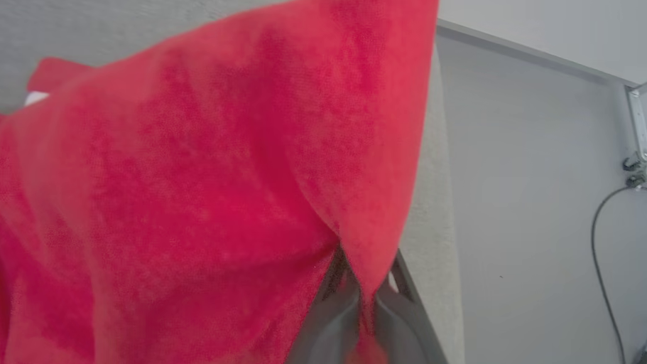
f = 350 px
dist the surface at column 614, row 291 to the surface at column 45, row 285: 82.1 cm.
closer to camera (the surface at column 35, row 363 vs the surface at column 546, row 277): The surface at column 35, row 363.
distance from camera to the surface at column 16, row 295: 16.6 cm.
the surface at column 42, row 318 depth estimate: 16.5 cm.
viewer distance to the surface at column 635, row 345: 57.8 cm.
